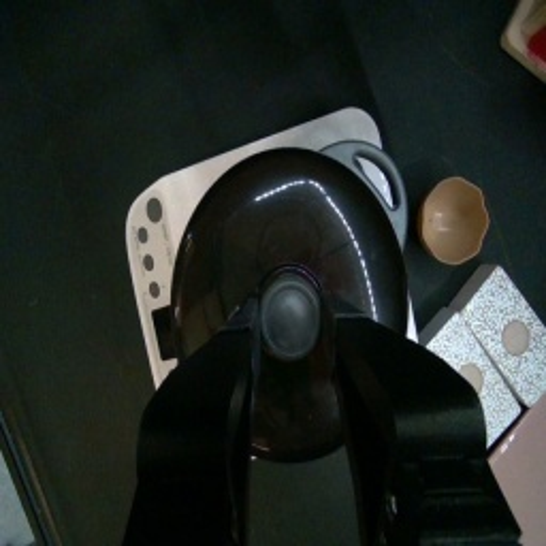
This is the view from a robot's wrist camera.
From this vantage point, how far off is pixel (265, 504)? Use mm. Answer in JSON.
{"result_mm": 252}
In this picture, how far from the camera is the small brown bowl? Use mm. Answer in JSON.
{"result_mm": 239}
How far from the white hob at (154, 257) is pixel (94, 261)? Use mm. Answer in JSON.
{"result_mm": 56}
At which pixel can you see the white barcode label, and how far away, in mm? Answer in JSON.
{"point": null, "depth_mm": null}
